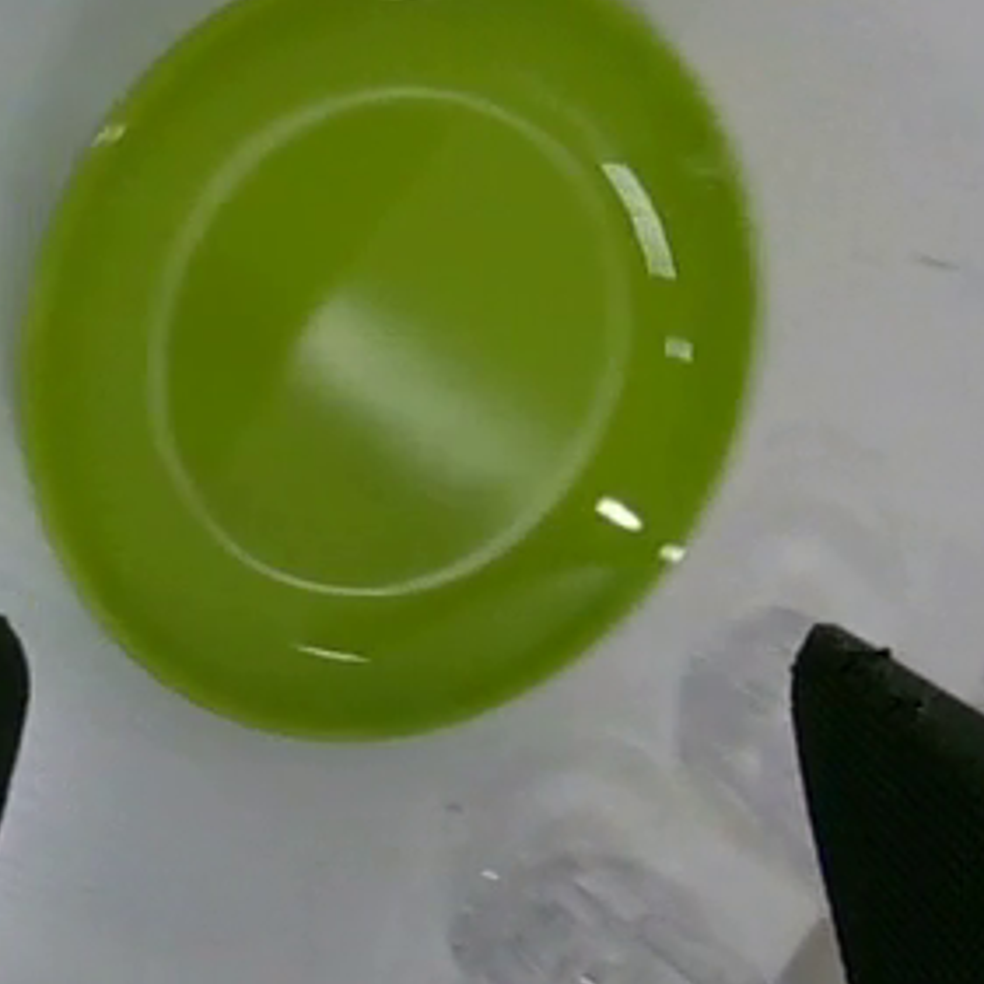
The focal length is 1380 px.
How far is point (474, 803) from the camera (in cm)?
31.3
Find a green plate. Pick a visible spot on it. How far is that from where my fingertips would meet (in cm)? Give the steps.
Where the fingertips would meet: pixel (404, 650), depth ≈ 14.9 cm
Green plate: pixel (393, 327), depth ≈ 26.0 cm
Ahead = object depth - fingertip depth = 26.0 - 14.9 = 11.1 cm
Right of the fingertips ≈ -0.6 cm
Down from the fingertips ≈ -4.7 cm
Total distance = sqrt(ahead^2 + right^2 + down^2) = sqrt(11.1^2 + (-0.6)^2 + (-4.7)^2) = 12.1 cm
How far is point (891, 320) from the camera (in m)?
0.33
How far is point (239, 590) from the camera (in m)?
0.26
